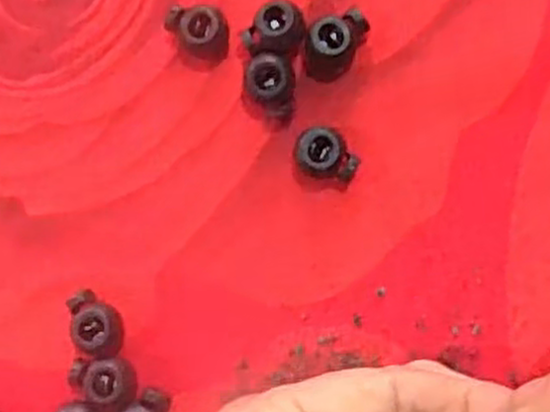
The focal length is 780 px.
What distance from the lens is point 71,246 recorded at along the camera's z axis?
0.804 feet

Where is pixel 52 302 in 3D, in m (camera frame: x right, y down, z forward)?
(-0.069, 0.030, 0.244)

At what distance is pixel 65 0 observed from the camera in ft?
0.815

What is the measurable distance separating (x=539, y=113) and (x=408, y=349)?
0.079 m

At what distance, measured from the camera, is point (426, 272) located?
0.768 feet

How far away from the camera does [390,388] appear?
0.638ft

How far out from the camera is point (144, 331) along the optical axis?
242mm

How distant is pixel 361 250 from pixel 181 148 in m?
0.064

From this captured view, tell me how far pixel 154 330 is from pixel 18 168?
0.068 meters

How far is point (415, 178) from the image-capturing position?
236 mm

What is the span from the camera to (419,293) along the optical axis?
0.234m

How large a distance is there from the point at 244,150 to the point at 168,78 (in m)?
0.033

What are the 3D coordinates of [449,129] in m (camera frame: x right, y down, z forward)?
(0.052, -0.023, 0.234)

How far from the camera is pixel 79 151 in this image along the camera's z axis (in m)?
0.247

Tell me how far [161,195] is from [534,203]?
0.112 m

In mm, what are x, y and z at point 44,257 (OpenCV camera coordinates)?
(-73, 16, 245)

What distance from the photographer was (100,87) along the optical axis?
247 millimetres

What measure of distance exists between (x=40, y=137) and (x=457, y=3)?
5.34 inches
